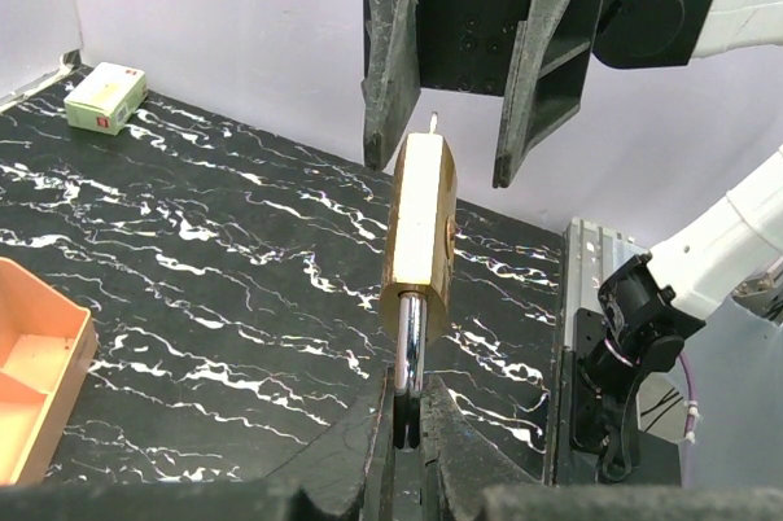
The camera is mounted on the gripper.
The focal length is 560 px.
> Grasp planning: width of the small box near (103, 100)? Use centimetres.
Something like 6.6 centimetres.
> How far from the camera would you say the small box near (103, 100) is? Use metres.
0.669 metres, roughly.
